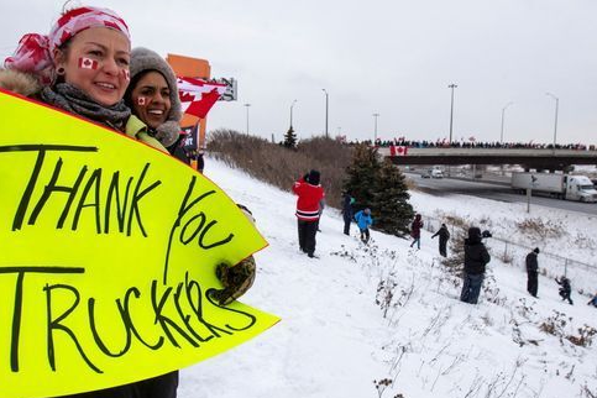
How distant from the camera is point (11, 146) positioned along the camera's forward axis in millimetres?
1372

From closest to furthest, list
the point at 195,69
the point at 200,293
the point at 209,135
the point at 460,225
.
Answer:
the point at 200,293 < the point at 195,69 < the point at 460,225 < the point at 209,135

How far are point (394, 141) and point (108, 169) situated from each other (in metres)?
50.6

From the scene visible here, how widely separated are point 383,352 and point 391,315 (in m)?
1.48

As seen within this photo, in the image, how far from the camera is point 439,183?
2244 inches

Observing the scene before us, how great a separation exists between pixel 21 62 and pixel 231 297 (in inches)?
50.1

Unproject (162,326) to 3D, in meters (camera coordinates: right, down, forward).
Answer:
(-0.51, 0.49, 1.53)

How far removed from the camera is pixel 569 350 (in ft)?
21.2

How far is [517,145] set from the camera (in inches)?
1982

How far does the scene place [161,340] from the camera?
1495 mm

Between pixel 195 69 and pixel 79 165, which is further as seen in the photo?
pixel 195 69

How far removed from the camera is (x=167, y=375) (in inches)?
64.5

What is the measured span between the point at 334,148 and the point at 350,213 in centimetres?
2676

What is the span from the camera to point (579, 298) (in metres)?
12.7

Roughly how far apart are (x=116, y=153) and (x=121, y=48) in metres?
0.49

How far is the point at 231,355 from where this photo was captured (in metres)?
3.57

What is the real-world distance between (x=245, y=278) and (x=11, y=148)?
931mm

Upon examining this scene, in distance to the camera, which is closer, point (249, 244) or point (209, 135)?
point (249, 244)

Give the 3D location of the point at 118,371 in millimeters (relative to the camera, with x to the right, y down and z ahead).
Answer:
(-596, 581, 1344)

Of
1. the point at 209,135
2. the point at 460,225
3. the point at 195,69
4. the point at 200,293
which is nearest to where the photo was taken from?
the point at 200,293

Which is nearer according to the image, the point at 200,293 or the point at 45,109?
the point at 45,109

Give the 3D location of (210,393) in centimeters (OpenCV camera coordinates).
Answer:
(-65, 148, 297)

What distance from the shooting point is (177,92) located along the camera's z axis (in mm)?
2489
